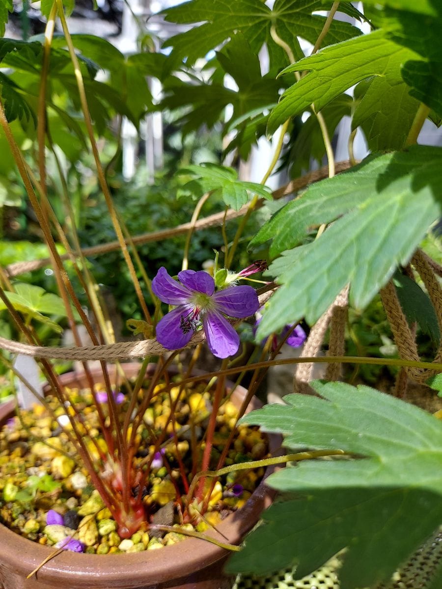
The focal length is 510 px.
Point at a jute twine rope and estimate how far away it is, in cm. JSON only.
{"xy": [318, 339], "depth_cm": 19.1}
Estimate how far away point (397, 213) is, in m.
0.114
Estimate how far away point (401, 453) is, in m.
0.130
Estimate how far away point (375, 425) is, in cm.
13.7
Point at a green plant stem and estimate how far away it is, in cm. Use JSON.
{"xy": [262, 464], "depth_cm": 15.5}
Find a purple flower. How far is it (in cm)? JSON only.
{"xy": [201, 310], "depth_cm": 17.3}
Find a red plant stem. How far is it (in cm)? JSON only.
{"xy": [211, 429], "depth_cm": 19.6}
